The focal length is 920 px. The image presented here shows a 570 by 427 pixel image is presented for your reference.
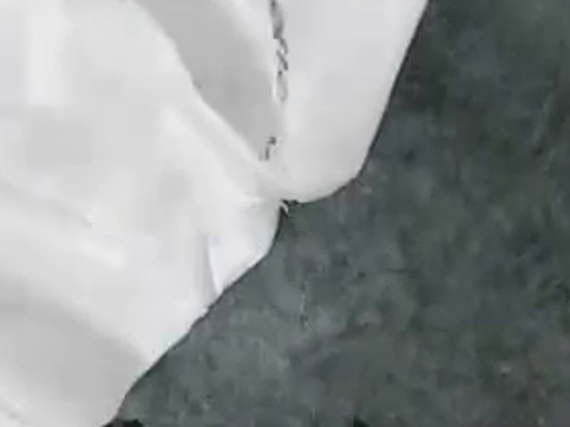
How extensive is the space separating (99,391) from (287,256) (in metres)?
0.06

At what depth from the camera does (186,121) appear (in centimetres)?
19.7

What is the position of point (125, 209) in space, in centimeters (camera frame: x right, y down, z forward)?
(-3.5, -0.1, 20.1)

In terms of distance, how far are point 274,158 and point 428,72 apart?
3.8 cm

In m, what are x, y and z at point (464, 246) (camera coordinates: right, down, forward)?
(0.041, 0.008, 0.215)

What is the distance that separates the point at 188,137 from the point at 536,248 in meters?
0.08

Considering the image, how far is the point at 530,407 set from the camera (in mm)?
227

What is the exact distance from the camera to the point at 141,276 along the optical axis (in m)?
0.21

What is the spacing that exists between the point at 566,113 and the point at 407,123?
0.115 feet

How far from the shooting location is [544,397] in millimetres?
227

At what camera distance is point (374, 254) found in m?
0.21

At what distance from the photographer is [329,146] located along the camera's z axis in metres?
0.20

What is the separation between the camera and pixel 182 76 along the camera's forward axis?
0.20 metres

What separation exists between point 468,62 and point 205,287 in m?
0.07

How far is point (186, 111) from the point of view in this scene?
0.646 feet

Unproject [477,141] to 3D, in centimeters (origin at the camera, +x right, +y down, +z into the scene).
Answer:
(4.2, -1.5, 20.9)

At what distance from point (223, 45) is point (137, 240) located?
0.05m

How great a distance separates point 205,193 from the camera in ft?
0.66
